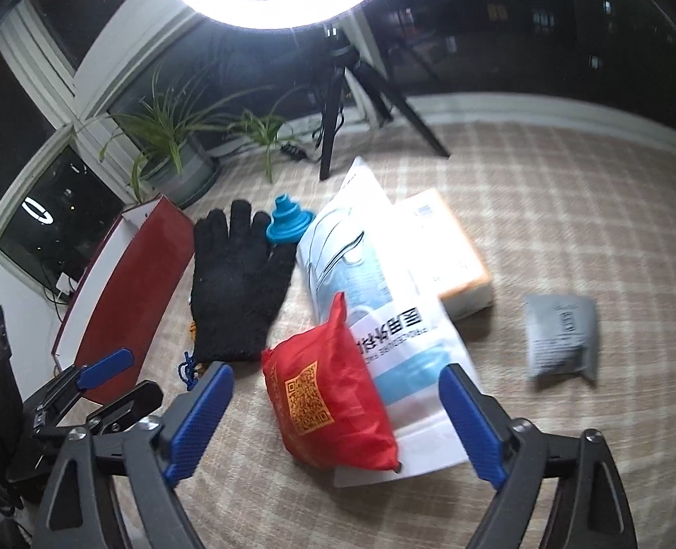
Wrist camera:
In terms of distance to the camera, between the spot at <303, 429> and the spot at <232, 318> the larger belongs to the spot at <232, 318>.
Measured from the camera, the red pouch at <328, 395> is 137 millimeters away.
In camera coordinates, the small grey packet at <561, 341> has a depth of 158 millimeters.
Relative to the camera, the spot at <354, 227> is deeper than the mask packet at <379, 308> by 44 millimeters.
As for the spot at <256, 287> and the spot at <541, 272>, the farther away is the spot at <256, 287>.
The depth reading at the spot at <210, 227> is 329 millimeters.
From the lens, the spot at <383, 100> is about 357 millimeters away.
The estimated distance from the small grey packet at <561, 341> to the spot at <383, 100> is 374 millimeters.
